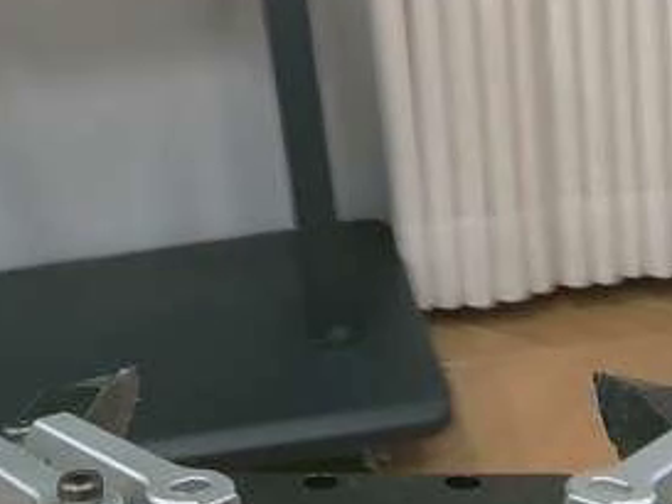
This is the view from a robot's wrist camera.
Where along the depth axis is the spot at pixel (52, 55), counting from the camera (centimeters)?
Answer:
108.7
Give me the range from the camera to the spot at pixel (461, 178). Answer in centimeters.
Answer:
99.9
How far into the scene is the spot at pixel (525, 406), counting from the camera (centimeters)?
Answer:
91.2
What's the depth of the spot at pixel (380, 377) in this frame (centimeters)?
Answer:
82.4
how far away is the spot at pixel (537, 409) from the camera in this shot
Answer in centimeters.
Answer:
91.1
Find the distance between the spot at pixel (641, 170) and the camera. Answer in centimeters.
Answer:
100.5
